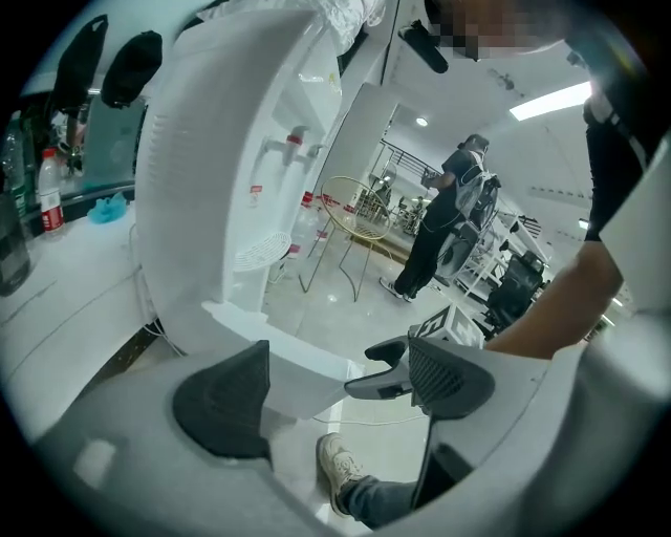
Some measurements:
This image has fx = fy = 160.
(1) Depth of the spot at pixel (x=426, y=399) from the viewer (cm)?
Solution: 6.4 cm
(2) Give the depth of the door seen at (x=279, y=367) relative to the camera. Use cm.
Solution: 21.8 cm
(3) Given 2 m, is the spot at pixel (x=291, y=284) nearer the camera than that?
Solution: yes
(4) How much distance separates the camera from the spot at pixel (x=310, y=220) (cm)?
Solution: 87.5 cm
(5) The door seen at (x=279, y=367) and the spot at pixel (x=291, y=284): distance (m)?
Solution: 0.785 m
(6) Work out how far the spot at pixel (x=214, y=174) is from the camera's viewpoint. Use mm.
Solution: 145 mm
